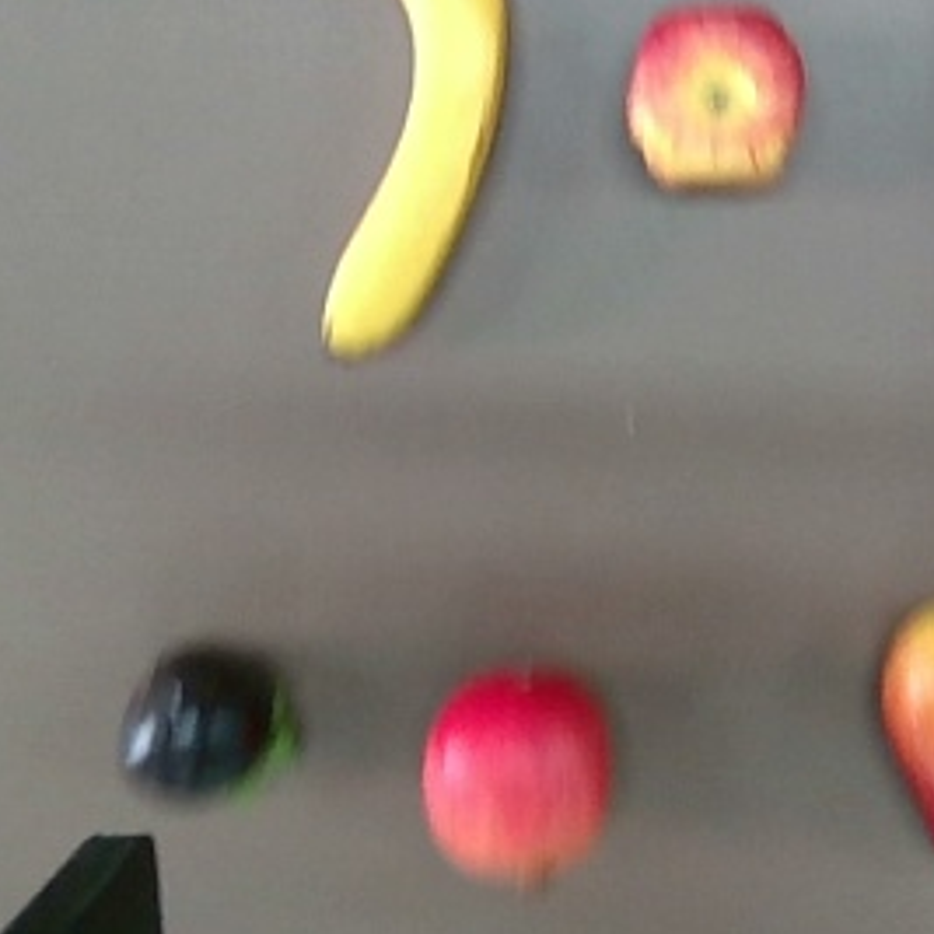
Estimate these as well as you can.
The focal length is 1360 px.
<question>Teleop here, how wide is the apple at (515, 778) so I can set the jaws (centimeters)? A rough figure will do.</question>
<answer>7 centimeters</answer>
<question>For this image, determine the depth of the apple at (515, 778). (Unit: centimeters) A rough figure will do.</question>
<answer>52 centimeters</answer>
